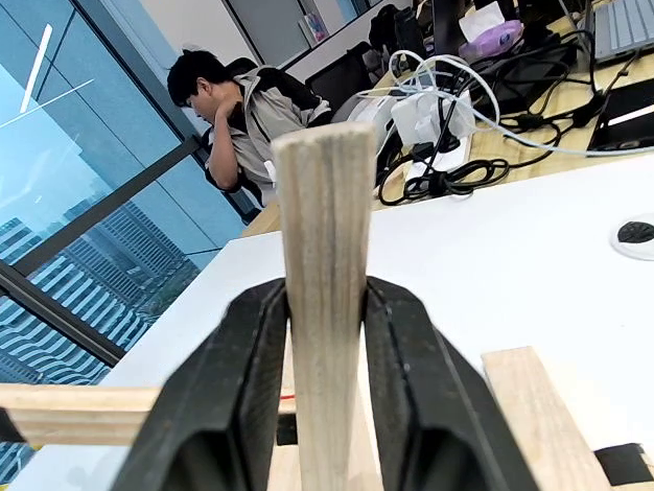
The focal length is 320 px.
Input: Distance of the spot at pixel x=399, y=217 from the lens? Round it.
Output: approx. 19 in
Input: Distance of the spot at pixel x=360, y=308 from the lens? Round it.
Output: approx. 4 in
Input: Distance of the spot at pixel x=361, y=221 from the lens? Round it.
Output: approx. 3 in
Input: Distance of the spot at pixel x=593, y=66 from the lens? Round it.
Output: approx. 22 in
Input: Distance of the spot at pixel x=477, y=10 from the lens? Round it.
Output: approx. 35 in
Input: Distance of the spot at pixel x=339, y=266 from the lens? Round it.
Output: approx. 3 in
